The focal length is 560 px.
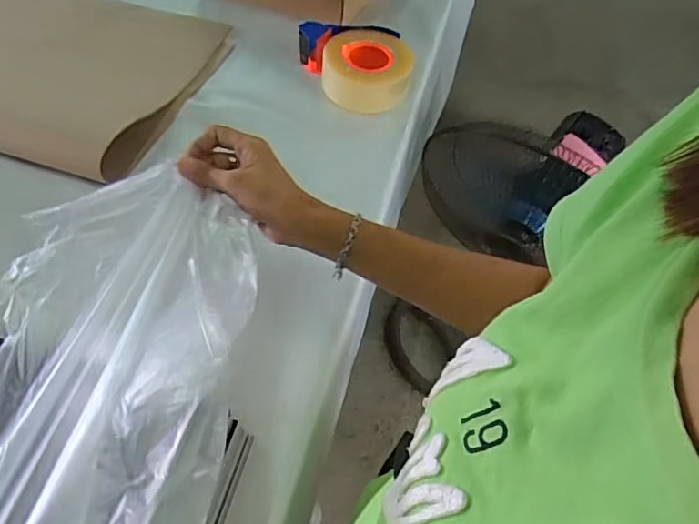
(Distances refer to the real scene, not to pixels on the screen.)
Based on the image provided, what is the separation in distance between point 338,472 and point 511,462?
1210 millimetres

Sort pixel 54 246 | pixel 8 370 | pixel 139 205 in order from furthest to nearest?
pixel 139 205, pixel 54 246, pixel 8 370

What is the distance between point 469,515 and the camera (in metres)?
0.253

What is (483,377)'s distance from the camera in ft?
0.926

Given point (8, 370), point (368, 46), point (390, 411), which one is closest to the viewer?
point (8, 370)

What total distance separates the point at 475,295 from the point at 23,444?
0.321 metres

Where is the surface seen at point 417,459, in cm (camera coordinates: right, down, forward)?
(3.5, 10.3, 29.5)

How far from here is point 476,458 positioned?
10.41 inches

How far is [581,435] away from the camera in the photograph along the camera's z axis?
0.728 ft

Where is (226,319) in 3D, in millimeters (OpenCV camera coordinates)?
(-85, 39, 386)

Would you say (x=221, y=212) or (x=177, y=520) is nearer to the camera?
(x=177, y=520)

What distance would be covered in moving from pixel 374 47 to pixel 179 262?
545mm

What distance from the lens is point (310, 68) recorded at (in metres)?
0.874

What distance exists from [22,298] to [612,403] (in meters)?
0.331

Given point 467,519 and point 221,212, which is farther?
point 221,212

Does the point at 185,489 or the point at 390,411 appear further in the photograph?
the point at 390,411

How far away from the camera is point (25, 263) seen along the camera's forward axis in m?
0.359

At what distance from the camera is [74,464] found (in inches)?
10.57

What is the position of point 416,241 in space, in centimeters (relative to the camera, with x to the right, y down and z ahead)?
(5.6, -1.7, 46.4)

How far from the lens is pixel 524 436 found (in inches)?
9.74

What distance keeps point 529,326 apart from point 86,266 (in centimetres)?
29.3

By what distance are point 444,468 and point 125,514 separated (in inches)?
6.89

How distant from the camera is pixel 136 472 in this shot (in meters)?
0.328
